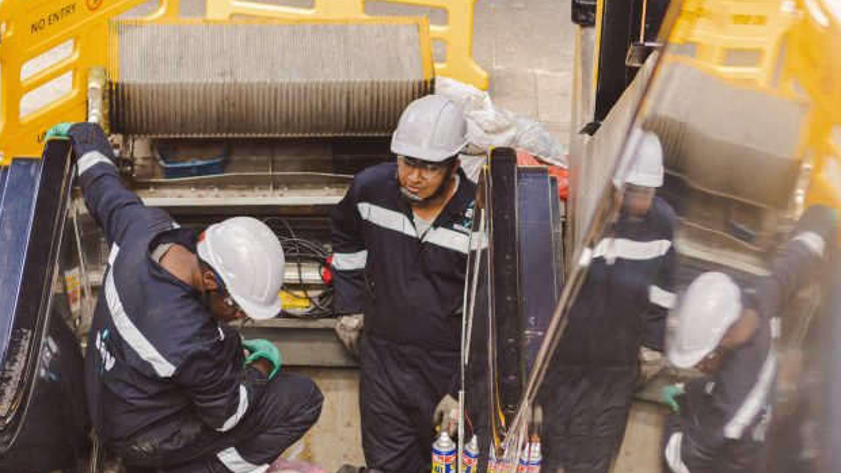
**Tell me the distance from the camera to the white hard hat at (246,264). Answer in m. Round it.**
Around 4.7 metres

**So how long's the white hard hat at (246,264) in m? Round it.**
Around 0.3 metres

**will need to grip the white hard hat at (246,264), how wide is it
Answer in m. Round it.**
Around 0.2 metres

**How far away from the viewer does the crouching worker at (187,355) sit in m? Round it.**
Around 4.6 metres

